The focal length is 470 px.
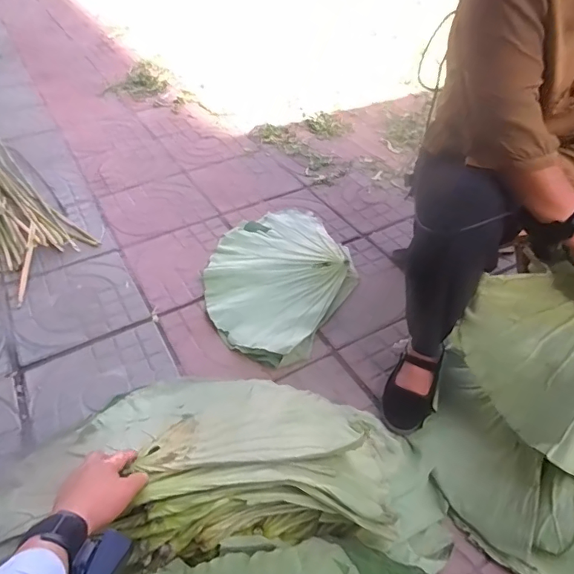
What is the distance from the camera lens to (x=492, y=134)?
0.74 metres

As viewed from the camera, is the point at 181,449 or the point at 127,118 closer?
the point at 181,449

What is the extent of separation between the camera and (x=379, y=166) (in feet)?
5.31

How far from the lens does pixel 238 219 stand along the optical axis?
4.678ft

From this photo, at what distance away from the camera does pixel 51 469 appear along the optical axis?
81.9 cm

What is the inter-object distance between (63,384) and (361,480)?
2.157 ft

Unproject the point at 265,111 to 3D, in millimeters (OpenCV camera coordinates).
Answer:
(-92, -755, 2006)

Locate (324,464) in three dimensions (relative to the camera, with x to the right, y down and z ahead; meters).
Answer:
(0.053, 0.252, 0.668)

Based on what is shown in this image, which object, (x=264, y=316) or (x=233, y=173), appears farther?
(x=233, y=173)

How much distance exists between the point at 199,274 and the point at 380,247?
1.667ft

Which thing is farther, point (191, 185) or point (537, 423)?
point (191, 185)

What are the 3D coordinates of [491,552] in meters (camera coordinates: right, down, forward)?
(0.313, 0.406, 0.724)

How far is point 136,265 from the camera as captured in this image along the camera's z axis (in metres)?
1.26

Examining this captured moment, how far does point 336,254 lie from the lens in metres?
1.15

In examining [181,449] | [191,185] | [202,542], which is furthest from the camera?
[191,185]

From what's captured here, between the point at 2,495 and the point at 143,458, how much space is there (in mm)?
361

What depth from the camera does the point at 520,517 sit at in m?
0.71

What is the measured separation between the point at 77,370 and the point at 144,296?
0.24m

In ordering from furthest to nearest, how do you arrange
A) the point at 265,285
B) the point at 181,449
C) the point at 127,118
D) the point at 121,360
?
the point at 127,118, the point at 265,285, the point at 121,360, the point at 181,449

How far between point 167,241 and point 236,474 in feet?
2.79

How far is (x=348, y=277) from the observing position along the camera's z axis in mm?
1132

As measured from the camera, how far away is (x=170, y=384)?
968mm

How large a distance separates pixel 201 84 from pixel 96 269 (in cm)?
133.3
